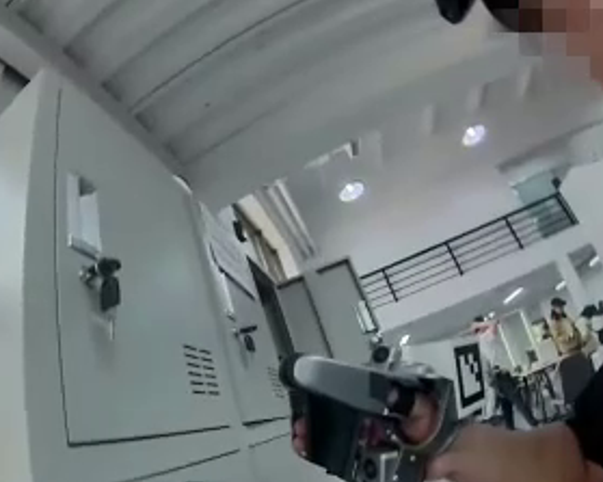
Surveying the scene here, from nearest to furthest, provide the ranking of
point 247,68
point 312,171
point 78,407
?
1. point 78,407
2. point 247,68
3. point 312,171

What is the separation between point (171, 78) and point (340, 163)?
16.037ft

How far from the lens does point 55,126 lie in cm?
29.5

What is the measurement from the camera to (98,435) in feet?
0.536

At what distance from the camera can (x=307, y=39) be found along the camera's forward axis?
5.272ft

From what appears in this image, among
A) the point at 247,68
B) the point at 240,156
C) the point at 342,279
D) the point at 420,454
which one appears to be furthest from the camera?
the point at 240,156

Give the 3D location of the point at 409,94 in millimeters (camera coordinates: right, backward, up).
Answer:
(569, -1753, 751)

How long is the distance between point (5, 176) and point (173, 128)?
1.556 metres

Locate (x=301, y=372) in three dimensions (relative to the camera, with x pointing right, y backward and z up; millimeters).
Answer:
(3, -211, -87)

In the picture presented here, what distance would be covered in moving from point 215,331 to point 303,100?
1.648 m

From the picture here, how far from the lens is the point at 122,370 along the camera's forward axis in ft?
0.723

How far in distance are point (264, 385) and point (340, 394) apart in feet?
1.190

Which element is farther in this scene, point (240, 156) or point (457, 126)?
point (457, 126)

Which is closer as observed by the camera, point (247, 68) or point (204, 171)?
point (247, 68)

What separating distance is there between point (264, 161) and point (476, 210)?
648.9cm

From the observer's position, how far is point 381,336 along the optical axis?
0.947 m

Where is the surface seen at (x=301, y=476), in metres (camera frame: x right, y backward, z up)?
(0.028, -0.515, -0.426)

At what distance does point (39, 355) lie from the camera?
15.3 centimetres

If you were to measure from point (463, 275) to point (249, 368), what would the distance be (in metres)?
7.318

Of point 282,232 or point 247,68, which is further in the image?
point 282,232

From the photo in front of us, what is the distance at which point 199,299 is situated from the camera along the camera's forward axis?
439mm

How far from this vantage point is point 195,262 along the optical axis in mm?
488

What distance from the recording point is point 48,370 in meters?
0.153
